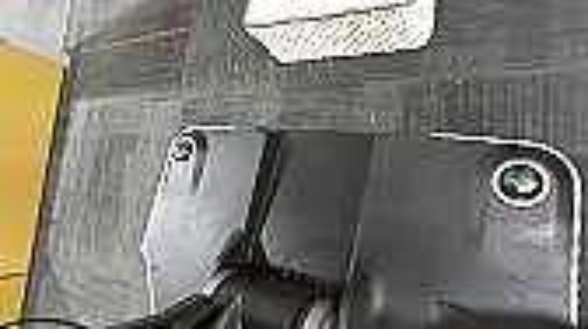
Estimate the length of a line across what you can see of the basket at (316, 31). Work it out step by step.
True span ≈ 40.5 cm
Edges: (246, 31), (432, 31)
Apparent span = 432 - 246 = 186 px
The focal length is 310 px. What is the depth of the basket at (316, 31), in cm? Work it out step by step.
Depth = focal length * true span / apparent span = 310 * 40.5 / 186 = 67.5 cm
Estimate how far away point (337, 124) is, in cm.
75.9
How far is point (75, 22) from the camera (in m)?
1.401
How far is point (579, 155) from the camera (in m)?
0.537
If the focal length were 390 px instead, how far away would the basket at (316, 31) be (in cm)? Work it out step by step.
Depth = focal length * true span / apparent span = 390 * 40.5 / 186 = 84.9 cm
